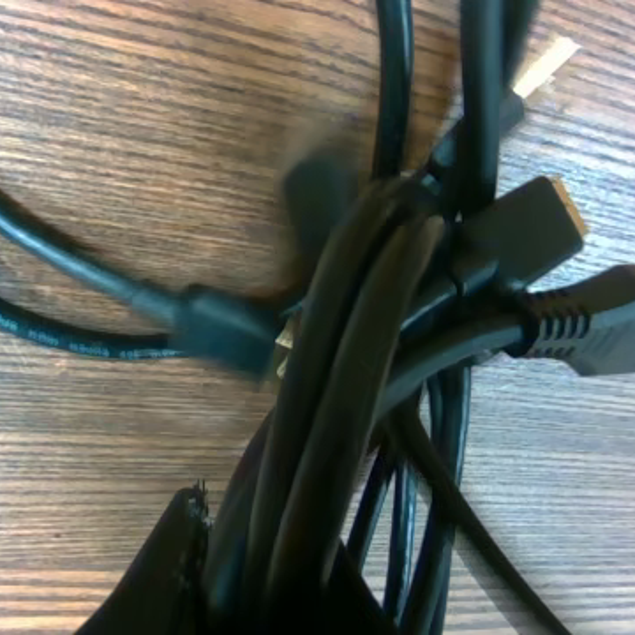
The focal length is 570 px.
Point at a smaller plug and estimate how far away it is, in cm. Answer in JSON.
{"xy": [535, 223], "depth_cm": 9.5}
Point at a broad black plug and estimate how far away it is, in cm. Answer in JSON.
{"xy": [614, 321], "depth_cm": 9.3}
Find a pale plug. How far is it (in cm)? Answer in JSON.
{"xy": [549, 66], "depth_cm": 12.7}
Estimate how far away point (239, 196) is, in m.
0.120
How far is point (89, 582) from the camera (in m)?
0.145
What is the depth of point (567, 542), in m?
0.188
